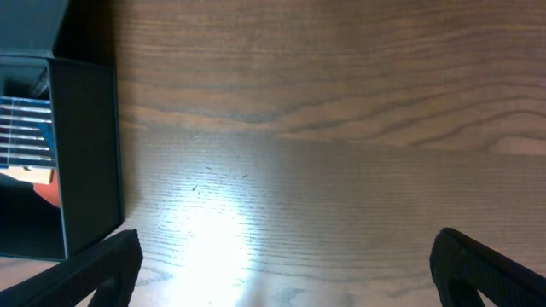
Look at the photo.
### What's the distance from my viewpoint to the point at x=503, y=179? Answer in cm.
28.6 centimeters.

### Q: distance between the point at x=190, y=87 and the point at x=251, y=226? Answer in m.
0.169 meters.

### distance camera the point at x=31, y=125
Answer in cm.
29.6 centimeters.

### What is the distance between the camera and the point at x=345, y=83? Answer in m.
0.281 meters.

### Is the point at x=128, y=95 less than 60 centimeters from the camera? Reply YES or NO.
YES.

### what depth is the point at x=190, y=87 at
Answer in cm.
29.5 centimeters.

